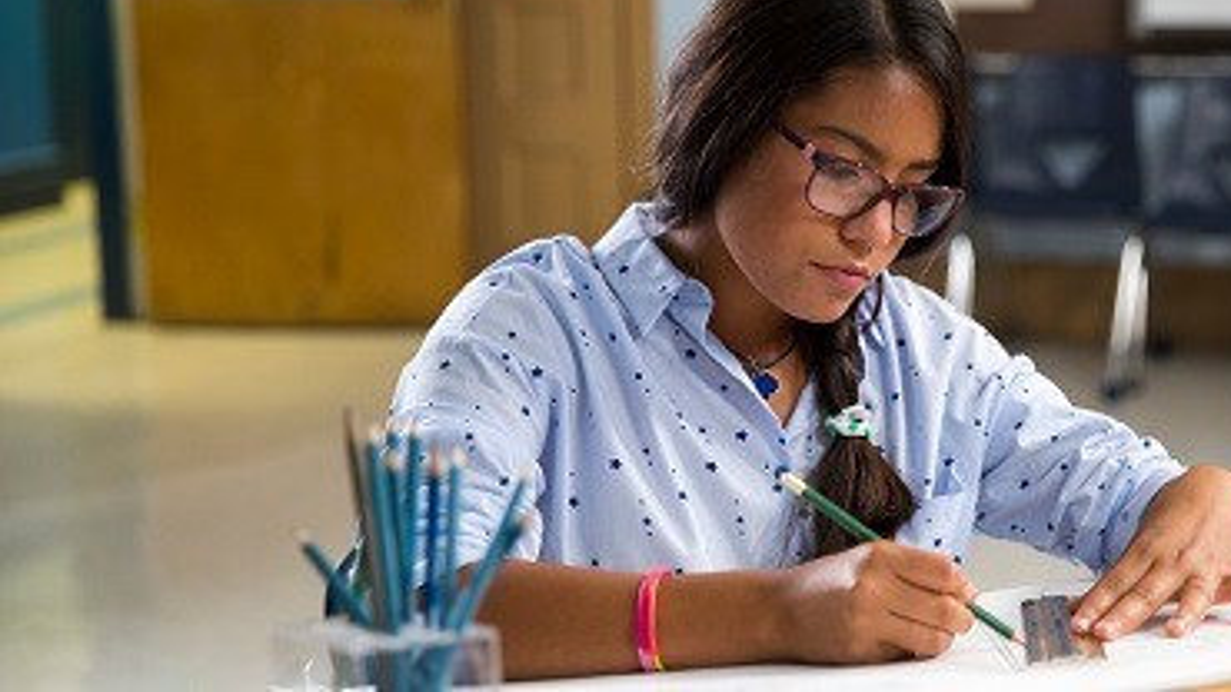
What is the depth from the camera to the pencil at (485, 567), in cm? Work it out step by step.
Edge pixels: (527, 482), (448, 630)
Physical size across the line of sight ≈ 8.5 cm
Apparent size = √((527 - 448)² + (630 - 482)²) = 168 px
Focal length ≈ 3650 px
Depth = focal length · physical size / apparent size = 3650 · 8.5 / 168 = 184.7 cm
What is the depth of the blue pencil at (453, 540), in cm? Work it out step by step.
Edge pixels: (454, 453), (449, 627)
Physical size across the line of sight ≈ 8.8 cm
Apparent size = √((454 - 449)² + (627 - 453)²) = 174 px
Depth = focal length · physical size / apparent size = 3650 · 8.8 / 174 = 184.6 cm
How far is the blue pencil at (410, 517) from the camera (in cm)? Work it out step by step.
Edge pixels: (414, 437), (404, 621)
Physical size across the line of sight ≈ 9.4 cm
Apparent size = √((414 - 404)² + (621 - 437)²) = 184 px
Depth = focal length · physical size / apparent size = 3650 · 9.4 / 184 = 186.5 cm
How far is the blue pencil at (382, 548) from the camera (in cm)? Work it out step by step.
Edge pixels: (383, 442), (382, 628)
Physical size across the line of sight ≈ 9.3 cm
Apparent size = √((383 - 382)² + (628 - 442)²) = 186 px
Depth = focal length · physical size / apparent size = 3650 · 9.3 / 186 = 182.5 cm
